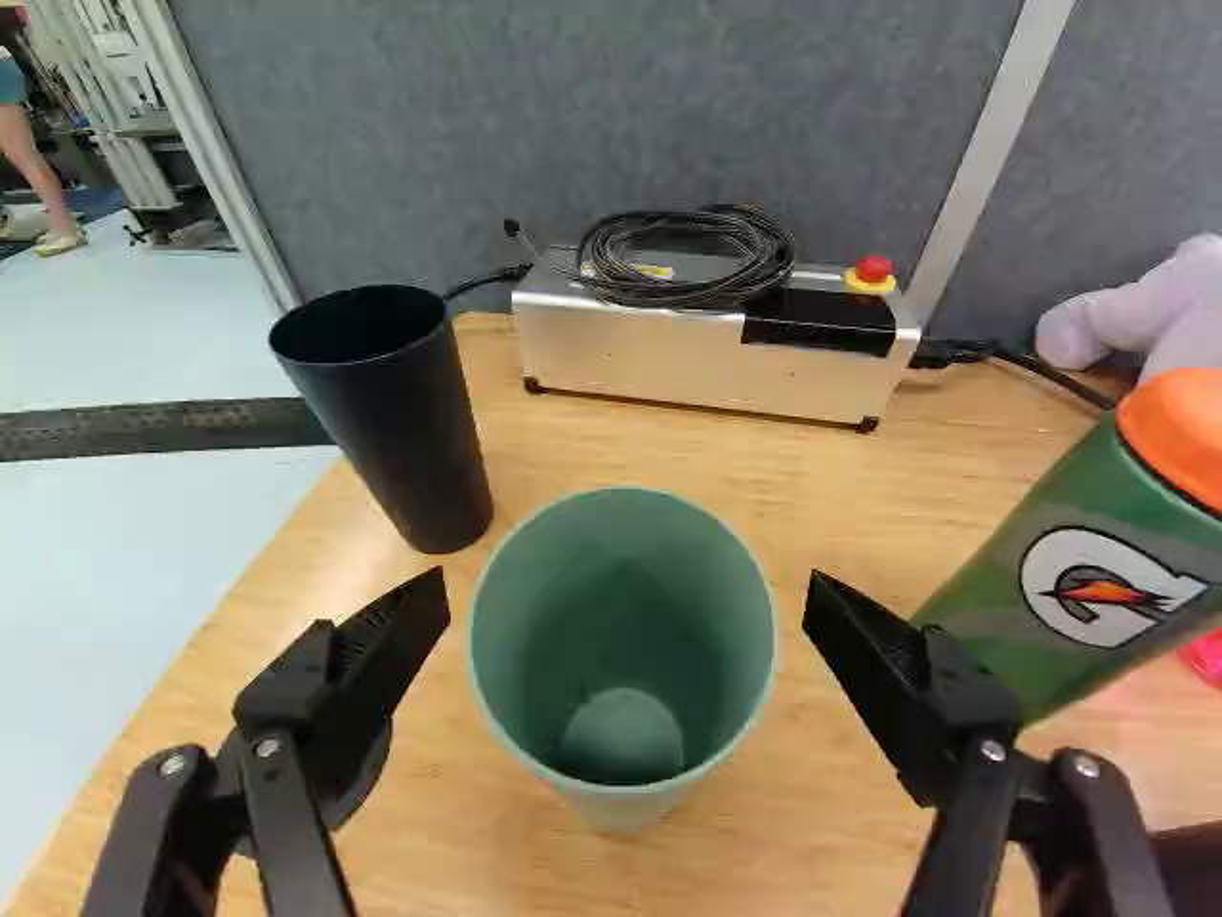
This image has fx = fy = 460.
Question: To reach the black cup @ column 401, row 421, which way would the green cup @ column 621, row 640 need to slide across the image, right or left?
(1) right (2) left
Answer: 2

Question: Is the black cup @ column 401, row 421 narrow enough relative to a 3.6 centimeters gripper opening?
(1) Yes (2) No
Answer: 2

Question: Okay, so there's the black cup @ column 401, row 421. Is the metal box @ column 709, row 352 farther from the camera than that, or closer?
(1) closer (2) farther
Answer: 2

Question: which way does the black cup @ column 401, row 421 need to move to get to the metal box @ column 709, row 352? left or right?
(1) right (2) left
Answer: 1

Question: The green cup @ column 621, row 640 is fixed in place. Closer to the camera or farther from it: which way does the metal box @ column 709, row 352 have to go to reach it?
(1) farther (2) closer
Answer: 2

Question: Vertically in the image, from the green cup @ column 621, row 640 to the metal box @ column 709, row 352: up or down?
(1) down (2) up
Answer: 2

